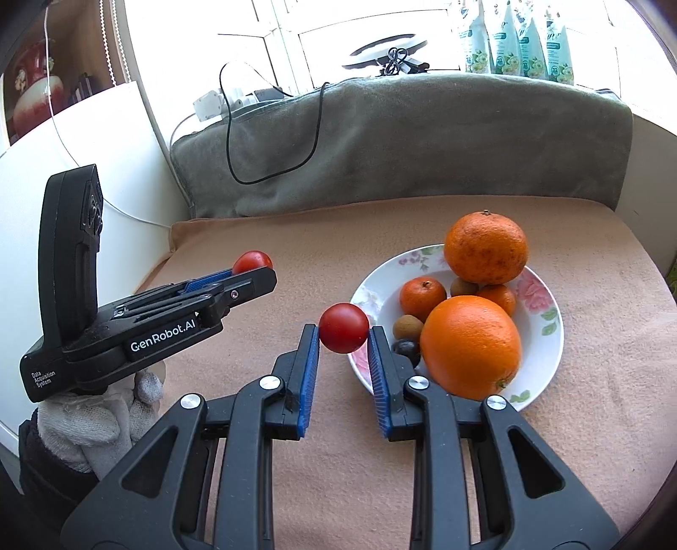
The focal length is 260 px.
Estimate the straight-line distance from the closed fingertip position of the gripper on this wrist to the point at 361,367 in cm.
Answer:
5.5

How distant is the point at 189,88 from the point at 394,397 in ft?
2.29

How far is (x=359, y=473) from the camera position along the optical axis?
0.13 metres

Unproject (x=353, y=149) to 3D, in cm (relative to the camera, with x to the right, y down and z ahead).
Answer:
(1.8, -15.5, 31.8)

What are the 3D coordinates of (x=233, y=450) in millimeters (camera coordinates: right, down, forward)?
(-26, 44, 48)

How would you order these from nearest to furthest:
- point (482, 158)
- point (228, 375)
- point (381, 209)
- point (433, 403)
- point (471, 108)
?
point (433, 403), point (228, 375), point (471, 108), point (482, 158), point (381, 209)

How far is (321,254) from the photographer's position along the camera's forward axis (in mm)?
338

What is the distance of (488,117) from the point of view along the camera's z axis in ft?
0.82

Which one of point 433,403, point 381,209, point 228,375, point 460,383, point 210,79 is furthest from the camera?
point 210,79

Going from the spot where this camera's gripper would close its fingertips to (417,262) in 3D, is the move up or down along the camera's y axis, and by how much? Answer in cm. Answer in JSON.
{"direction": "up", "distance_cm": 4.1}

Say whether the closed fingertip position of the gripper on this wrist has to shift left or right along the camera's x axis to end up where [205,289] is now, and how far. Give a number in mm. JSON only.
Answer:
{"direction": "left", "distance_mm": 75}

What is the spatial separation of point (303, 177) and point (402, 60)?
261 mm

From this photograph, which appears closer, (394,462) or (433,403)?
(433,403)

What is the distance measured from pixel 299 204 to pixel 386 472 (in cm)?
36.6

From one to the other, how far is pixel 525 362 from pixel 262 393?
0.590 feet

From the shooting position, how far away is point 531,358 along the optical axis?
0.479 ft

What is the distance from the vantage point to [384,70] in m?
0.33

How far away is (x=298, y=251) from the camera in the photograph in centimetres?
35.5

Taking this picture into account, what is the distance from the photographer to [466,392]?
0.13 meters

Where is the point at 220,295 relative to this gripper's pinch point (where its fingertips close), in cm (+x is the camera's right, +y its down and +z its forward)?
(-6.5, -2.2, 0.0)

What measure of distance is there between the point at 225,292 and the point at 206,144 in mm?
381

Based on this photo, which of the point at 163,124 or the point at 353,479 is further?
the point at 163,124

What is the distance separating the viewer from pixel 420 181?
336mm

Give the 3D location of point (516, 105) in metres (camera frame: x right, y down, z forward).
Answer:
(0.223, -0.205, 0.226)

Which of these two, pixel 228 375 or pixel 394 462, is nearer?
pixel 394 462

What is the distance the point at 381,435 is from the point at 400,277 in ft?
0.47

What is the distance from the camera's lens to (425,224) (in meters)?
0.33
